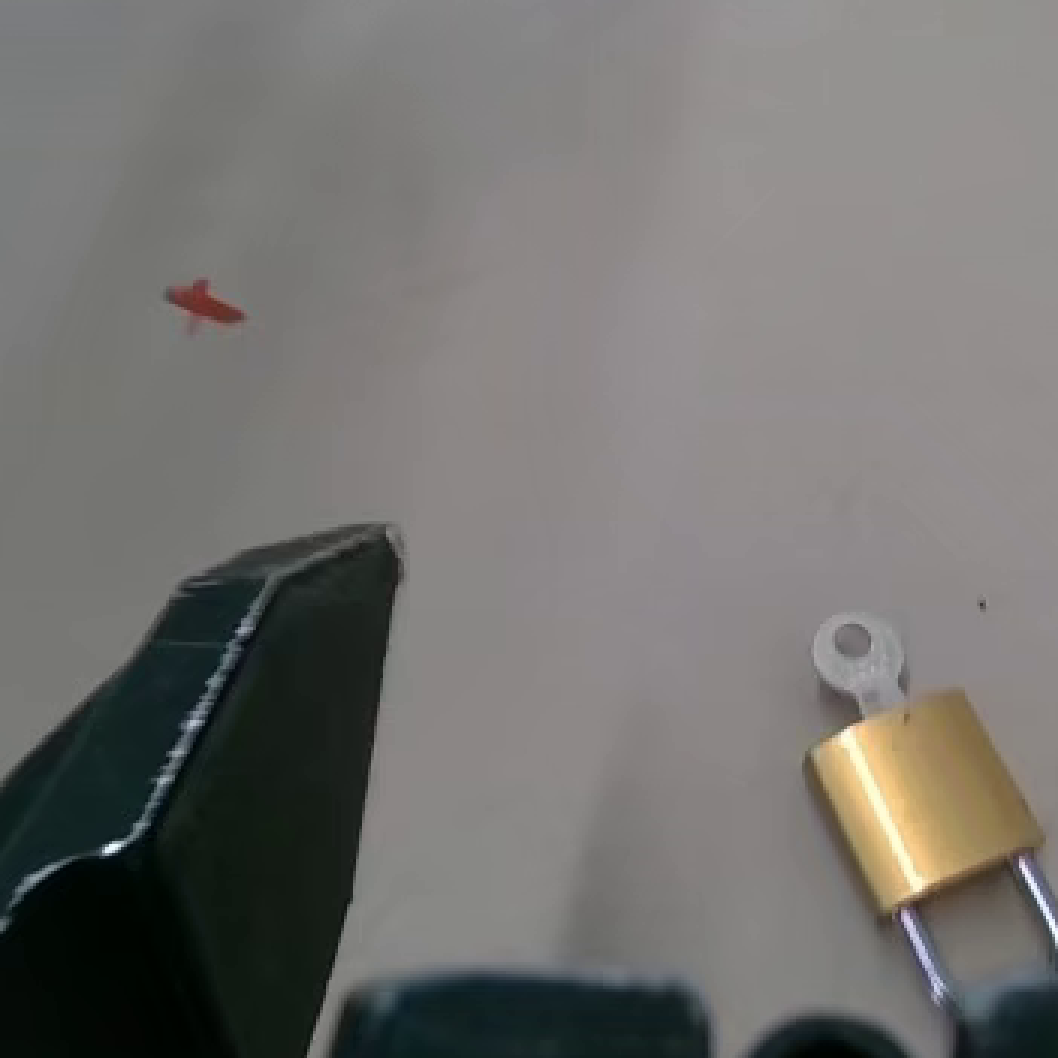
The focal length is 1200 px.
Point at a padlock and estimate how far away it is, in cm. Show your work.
Location: (929, 812)
Opposite edges: (848, 849), (1004, 769)
Size in the image = √((1004 - 848)² + (849 - 769)²) = 175 px
Physical size ≈ 2.3 cm
Depth = focal length × physical size / size in the image = 1200 × 2.3 / 175 = 15.8 cm
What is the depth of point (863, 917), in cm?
15.2
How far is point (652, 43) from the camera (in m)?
0.25
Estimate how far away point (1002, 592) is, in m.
0.18
